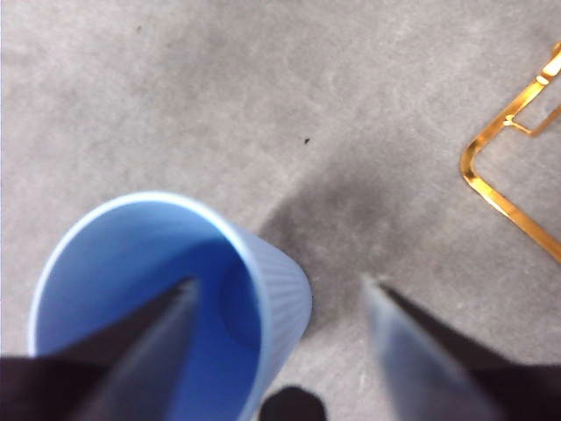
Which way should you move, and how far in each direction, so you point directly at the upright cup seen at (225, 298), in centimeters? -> To line the gripper up with the upright cup seen at (225, 298), it should move 3.4 cm left and 5.5 cm down.
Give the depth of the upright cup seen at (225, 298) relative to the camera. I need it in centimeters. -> The depth of the upright cup seen at (225, 298) is 22.2 cm.
